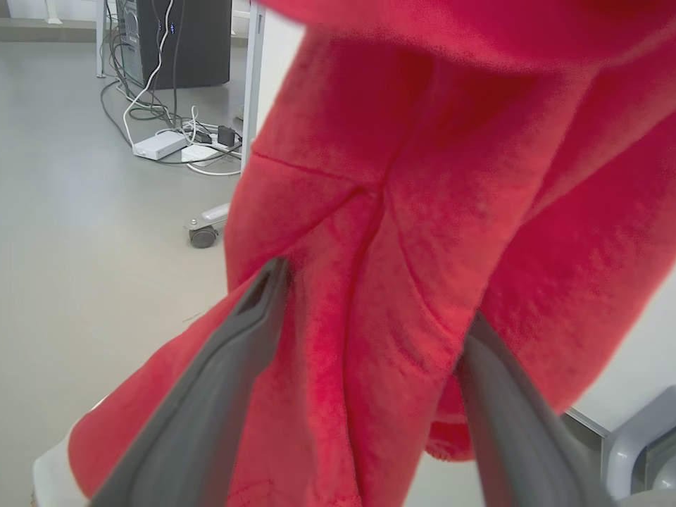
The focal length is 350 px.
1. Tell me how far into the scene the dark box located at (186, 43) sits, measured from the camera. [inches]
66.8
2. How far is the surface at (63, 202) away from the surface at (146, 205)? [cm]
19.5
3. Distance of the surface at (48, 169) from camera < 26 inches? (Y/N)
N.
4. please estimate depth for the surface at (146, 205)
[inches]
38.1
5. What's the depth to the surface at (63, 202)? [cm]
91.6
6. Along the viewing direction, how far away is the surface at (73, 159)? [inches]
42.7
